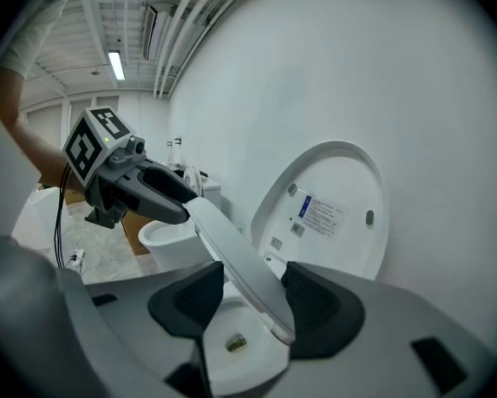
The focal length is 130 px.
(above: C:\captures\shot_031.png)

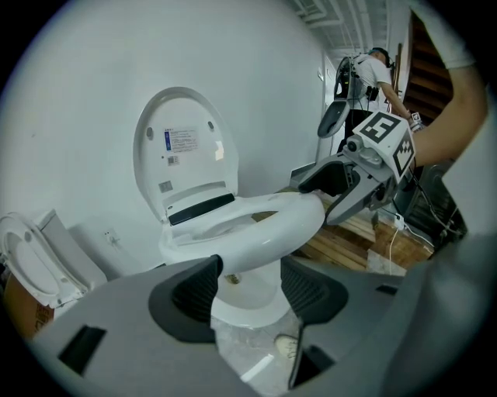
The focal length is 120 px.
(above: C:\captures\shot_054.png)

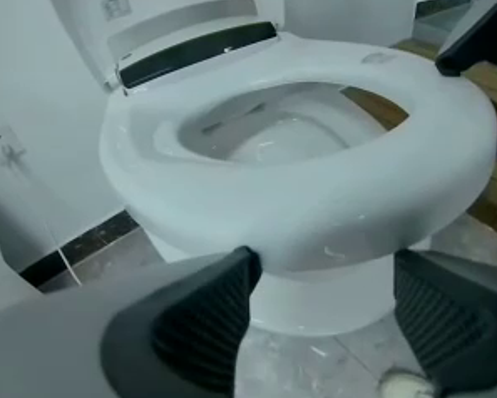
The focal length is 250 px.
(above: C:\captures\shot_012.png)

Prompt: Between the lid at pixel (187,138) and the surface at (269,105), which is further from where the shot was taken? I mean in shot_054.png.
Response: It would be the surface at (269,105).

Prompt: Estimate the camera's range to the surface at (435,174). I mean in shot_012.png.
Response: 8.3 cm from the camera.

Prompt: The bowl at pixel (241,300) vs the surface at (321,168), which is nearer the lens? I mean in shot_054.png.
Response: The surface at (321,168) is in front.

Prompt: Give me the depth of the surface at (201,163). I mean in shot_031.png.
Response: Around 128.6 cm.

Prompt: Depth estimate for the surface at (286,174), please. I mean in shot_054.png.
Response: The depth is 128.1 cm.

